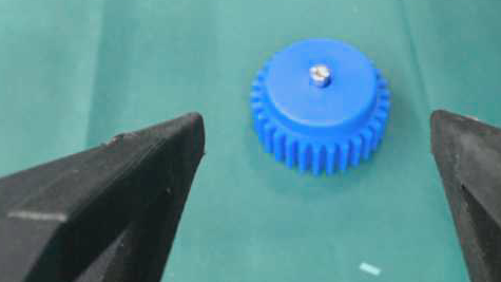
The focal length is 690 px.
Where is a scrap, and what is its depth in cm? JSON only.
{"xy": [369, 267], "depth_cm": 40.0}
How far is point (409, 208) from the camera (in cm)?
42.4
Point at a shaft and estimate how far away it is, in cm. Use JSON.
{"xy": [319, 76], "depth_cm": 42.9}
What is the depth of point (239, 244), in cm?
40.5
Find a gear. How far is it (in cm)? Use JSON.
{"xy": [321, 102], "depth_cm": 42.1}
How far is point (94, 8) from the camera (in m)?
0.511
